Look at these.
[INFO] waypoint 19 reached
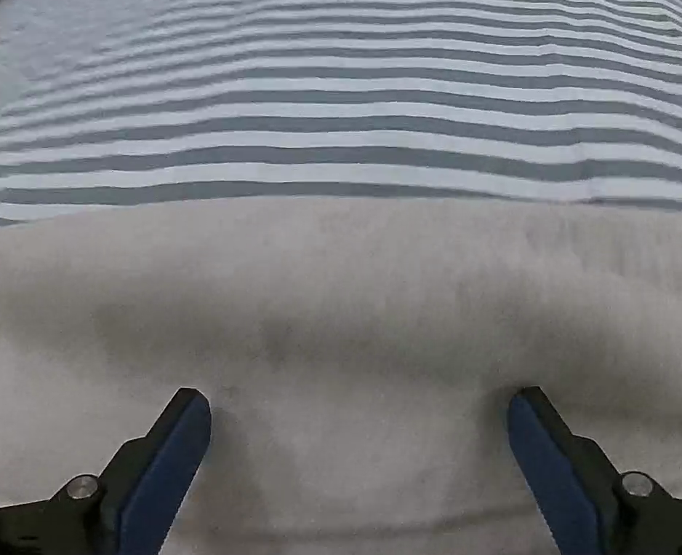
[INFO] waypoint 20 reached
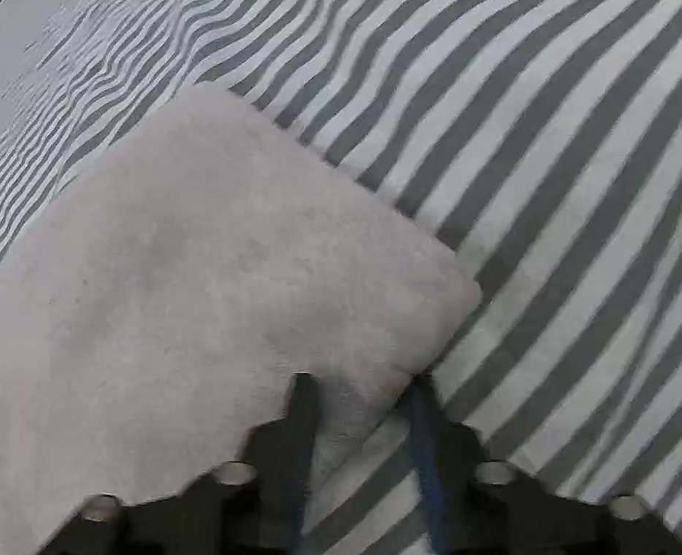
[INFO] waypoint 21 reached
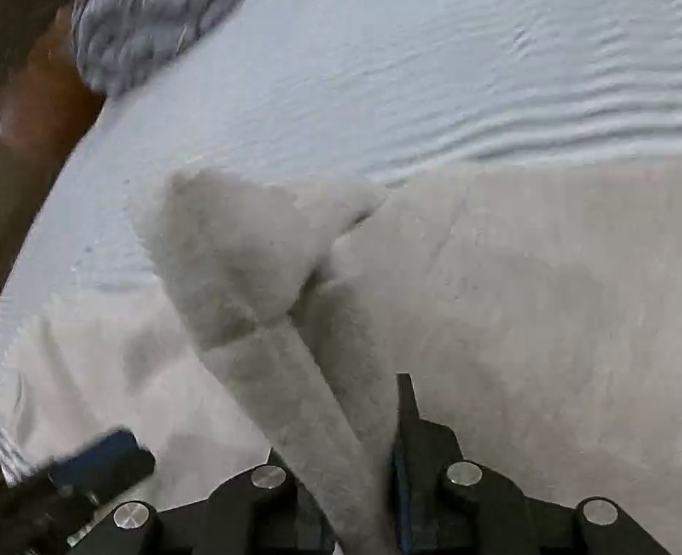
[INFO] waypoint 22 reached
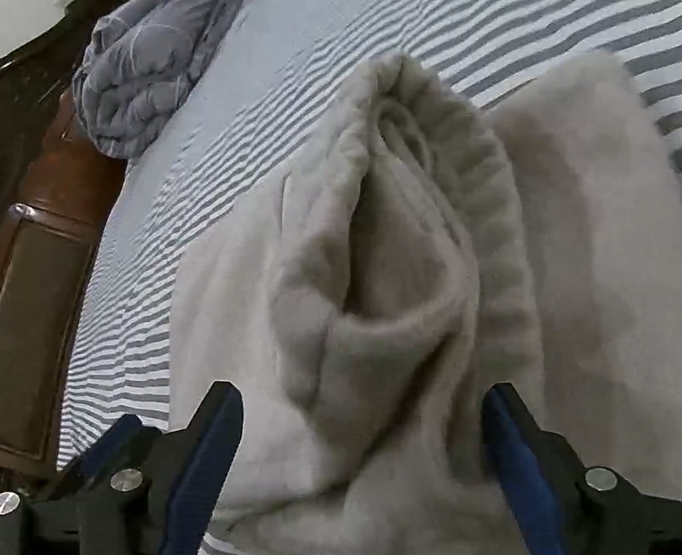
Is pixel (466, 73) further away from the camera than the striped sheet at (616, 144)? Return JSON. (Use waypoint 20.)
{"estimate": true}
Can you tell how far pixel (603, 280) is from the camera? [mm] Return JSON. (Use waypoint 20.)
{"estimate_mm": 98}
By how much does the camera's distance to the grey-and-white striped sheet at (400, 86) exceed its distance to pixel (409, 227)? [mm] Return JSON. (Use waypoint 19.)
{"estimate_mm": 44}
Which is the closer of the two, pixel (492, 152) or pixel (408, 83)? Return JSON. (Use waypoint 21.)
{"estimate": "pixel (492, 152)"}
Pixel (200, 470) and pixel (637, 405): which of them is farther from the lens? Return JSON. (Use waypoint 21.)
{"estimate": "pixel (200, 470)"}
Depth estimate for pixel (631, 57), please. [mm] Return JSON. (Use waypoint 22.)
{"estimate_mm": 146}
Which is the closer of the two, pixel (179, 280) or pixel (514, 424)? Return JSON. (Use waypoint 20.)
{"estimate": "pixel (514, 424)"}
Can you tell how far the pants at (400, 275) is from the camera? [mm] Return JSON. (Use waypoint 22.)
{"estimate_mm": 118}
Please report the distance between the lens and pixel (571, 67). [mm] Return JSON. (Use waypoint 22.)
{"estimate_mm": 149}
